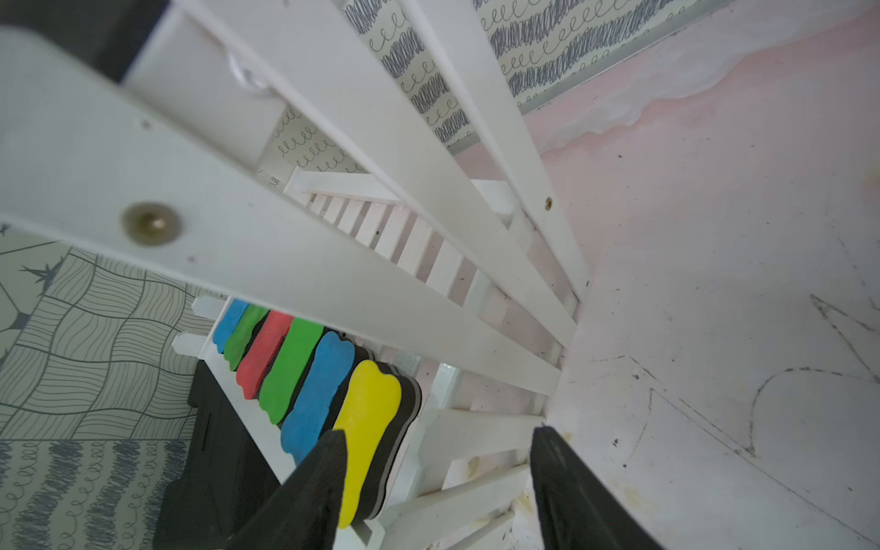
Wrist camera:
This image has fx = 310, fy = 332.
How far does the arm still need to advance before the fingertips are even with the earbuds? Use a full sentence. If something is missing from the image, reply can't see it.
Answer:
can't see it
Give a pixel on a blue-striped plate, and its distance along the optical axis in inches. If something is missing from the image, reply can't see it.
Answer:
can't see it
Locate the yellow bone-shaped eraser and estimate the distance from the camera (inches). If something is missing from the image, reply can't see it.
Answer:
(371, 418), 6.3 inches
